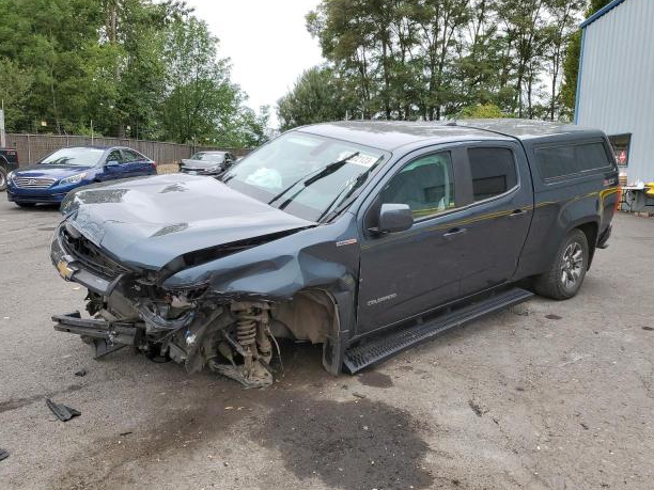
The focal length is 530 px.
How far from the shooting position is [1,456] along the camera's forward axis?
291 centimetres

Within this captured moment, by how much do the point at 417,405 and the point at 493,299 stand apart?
1.81 meters

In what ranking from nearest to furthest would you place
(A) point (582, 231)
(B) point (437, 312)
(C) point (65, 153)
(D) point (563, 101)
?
(B) point (437, 312) < (A) point (582, 231) < (C) point (65, 153) < (D) point (563, 101)

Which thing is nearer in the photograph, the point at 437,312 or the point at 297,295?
the point at 297,295

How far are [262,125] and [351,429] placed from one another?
2522 inches

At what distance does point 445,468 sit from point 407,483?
0.90ft

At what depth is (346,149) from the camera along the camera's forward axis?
432 centimetres

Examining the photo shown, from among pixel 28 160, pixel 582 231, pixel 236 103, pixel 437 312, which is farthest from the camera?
pixel 236 103

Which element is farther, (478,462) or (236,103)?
(236,103)

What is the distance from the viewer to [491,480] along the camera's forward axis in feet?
9.37

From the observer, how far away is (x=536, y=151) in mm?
5257

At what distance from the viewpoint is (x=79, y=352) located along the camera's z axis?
4263mm

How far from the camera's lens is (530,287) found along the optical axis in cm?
611

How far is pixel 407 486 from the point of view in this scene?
9.12 feet

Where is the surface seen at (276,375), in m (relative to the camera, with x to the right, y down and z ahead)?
(-0.37, 0.96, 3.92)

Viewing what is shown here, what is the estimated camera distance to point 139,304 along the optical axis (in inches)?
127

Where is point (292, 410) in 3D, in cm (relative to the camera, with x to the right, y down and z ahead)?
(-23, 108, 348)

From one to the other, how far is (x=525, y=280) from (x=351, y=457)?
3.72 meters

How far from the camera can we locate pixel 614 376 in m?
4.18

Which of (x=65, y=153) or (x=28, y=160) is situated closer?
(x=65, y=153)

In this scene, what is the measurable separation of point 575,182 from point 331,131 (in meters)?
2.74

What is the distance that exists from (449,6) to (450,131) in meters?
34.4

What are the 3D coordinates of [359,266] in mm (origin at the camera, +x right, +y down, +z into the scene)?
(225, 148, 3680)
